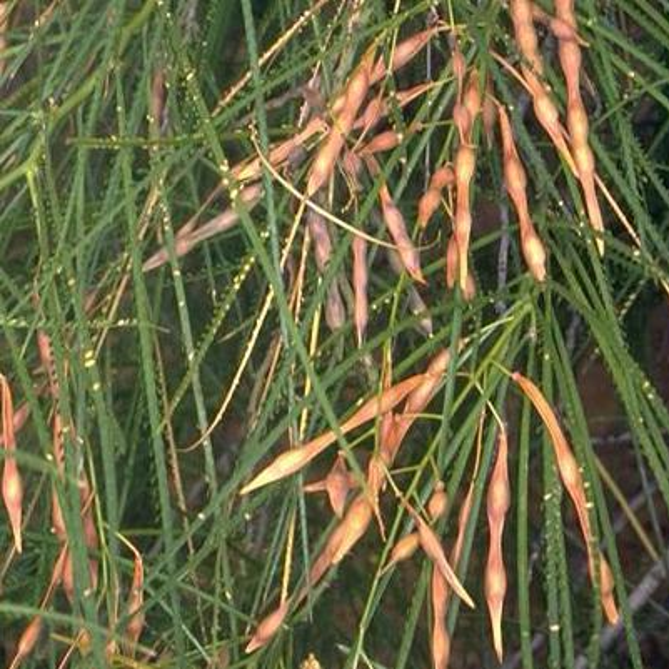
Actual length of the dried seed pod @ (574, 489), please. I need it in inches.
Approximately 3.9 inches
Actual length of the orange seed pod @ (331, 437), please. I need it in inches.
Approximately 3.1 inches
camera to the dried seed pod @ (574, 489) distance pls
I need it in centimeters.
Approximately 105.1 centimeters
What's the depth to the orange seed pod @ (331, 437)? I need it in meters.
Approximately 1.057 meters
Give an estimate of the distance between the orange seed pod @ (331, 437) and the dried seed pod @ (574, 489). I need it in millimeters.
Approximately 92 millimeters
